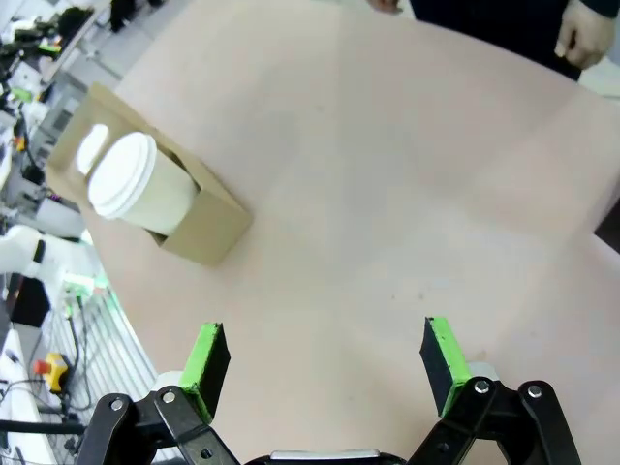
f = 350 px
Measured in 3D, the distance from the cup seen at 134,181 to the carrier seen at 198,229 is 10.3cm.
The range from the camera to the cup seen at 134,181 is 29.0cm.
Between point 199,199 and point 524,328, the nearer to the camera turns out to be point 524,328.
